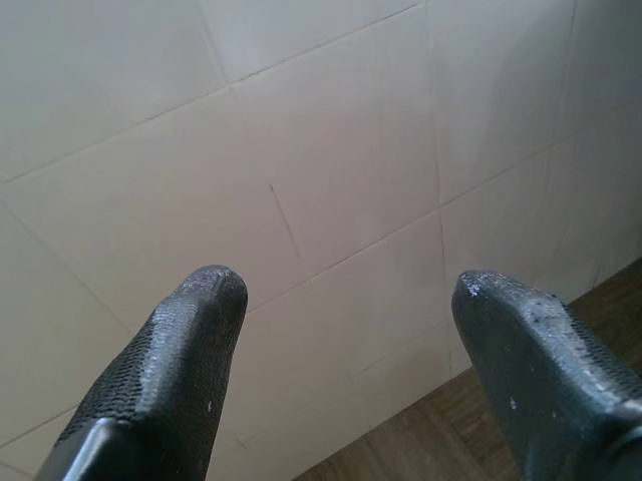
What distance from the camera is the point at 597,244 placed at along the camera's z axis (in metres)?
0.843

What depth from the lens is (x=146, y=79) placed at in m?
0.313

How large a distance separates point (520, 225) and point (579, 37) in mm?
279

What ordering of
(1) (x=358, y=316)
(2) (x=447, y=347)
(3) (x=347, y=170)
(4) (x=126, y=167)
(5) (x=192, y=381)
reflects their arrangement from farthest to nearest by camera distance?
(2) (x=447, y=347), (1) (x=358, y=316), (3) (x=347, y=170), (4) (x=126, y=167), (5) (x=192, y=381)

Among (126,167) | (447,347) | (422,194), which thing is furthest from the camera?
(447,347)

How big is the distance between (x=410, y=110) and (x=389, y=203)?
0.115 m

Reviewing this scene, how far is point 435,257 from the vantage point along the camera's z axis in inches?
23.81

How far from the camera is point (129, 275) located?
1.321 ft

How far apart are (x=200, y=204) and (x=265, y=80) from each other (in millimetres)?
131

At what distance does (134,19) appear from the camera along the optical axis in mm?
288

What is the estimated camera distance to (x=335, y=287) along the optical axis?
544 millimetres

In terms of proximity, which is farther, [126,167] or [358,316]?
[358,316]

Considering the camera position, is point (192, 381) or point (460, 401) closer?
point (192, 381)

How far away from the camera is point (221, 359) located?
0.081 metres

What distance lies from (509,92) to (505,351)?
1.607ft

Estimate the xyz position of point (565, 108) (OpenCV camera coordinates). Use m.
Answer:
(0.321, -0.175, 0.542)

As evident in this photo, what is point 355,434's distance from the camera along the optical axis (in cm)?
85.4

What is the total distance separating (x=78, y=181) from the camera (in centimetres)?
33.3

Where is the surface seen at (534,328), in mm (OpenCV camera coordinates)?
(35, 15, 68)

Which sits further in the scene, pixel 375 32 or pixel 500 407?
pixel 375 32

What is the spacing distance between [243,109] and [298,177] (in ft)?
0.308

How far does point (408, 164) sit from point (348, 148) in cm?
8.8

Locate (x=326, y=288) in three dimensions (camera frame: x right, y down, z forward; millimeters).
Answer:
(3, 64, 537)
